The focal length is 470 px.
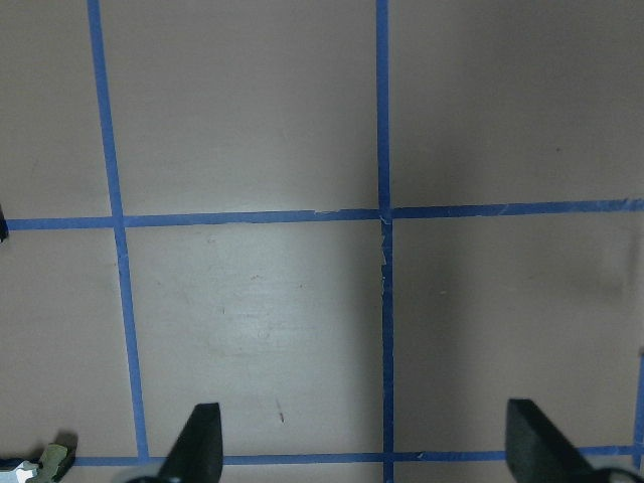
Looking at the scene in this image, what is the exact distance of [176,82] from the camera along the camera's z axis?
15.75 inches

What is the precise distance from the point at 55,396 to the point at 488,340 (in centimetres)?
41.9

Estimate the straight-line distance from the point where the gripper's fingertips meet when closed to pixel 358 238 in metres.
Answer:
0.27

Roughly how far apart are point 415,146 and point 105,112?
271 mm

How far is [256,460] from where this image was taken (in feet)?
1.51

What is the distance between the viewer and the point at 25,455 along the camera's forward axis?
1.525 feet

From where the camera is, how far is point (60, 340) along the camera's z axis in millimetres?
442

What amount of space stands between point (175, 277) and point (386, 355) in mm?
210

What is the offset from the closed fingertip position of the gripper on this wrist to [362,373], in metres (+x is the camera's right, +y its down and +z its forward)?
(0.024, 0.067, 0.284)

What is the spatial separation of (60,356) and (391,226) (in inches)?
13.27

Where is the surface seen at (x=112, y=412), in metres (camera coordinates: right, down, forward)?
(-0.207, 0.165, 0.455)

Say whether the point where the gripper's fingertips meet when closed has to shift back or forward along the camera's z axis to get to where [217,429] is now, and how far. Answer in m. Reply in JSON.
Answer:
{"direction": "back", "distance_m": 0.019}

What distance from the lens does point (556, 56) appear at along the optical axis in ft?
1.28

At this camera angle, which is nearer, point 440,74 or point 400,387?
point 440,74

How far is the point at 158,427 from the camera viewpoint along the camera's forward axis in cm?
45.7

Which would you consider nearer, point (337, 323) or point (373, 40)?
point (373, 40)

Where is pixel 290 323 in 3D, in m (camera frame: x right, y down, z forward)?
(-0.032, 0.075, 0.436)

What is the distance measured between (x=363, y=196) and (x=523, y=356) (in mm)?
213

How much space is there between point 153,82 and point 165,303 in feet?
0.65

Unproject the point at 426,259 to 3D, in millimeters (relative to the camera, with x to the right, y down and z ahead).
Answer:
(92, 14, 423)

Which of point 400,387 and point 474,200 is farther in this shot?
point 400,387

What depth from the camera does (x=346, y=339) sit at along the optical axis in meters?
0.44

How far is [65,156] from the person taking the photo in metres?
0.41

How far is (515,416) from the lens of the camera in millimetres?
138

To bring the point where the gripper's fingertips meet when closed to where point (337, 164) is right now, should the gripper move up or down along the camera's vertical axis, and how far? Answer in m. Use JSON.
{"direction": "up", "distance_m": 0.127}
